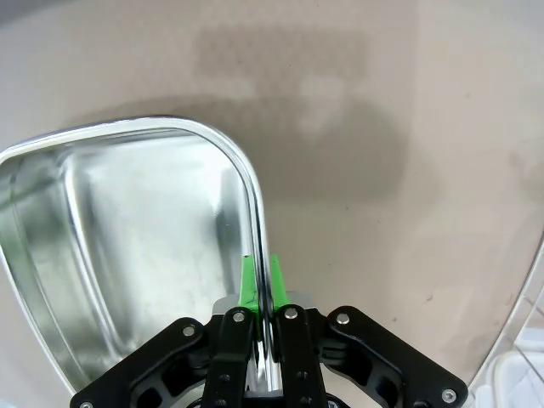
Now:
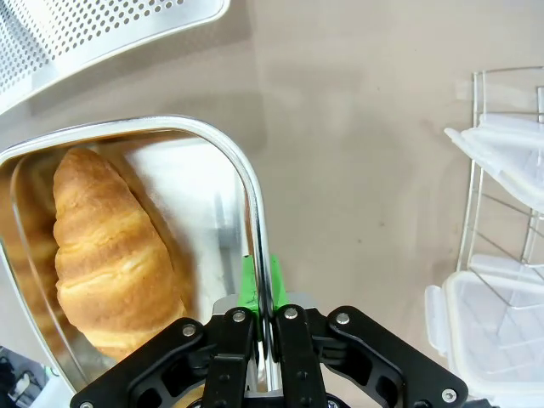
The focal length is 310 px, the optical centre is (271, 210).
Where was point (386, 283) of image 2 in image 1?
hidden
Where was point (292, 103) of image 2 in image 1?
[328, 96]
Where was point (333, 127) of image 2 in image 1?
[393, 149]
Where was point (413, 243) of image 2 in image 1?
[460, 319]
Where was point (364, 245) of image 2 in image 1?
[399, 324]
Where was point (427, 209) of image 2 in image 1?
[489, 278]
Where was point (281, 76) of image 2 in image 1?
[314, 43]
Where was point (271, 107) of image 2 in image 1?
[288, 99]
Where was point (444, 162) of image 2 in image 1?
[524, 217]
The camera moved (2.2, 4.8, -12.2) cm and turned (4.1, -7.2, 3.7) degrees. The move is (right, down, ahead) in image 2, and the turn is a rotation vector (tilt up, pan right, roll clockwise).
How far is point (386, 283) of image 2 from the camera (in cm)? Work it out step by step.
In image 1: hidden, so can't triangulate
Depth by eye ≈ 29.5 cm
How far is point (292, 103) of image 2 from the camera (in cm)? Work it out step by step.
In image 1: (328, 96)
Lens distortion: too large to triangulate
Depth by eye ≈ 25.7 cm
